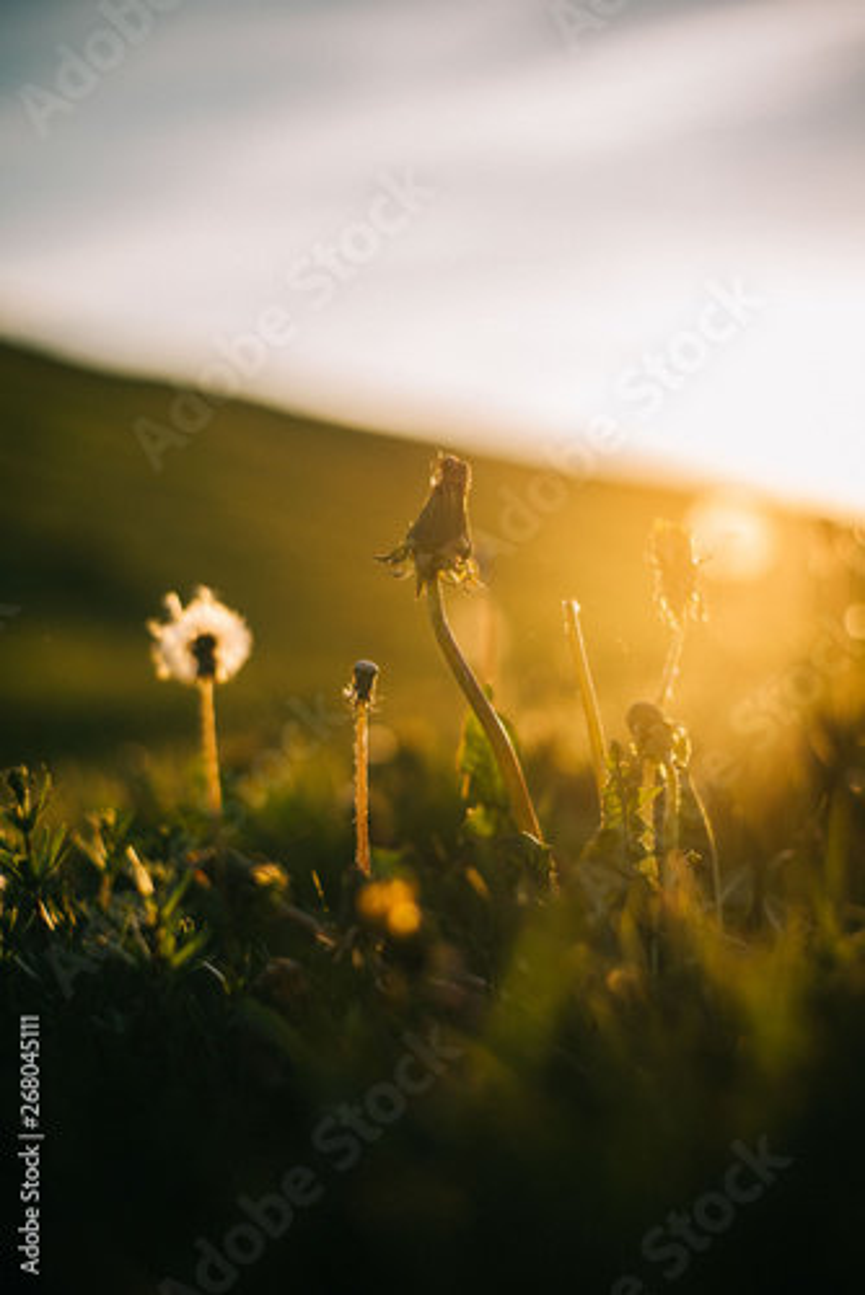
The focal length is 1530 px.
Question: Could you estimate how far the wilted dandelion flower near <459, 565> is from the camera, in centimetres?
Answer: 33 centimetres

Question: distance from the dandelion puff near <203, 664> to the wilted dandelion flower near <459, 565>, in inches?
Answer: 3 inches

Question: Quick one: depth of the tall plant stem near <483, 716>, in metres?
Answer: 0.33 metres

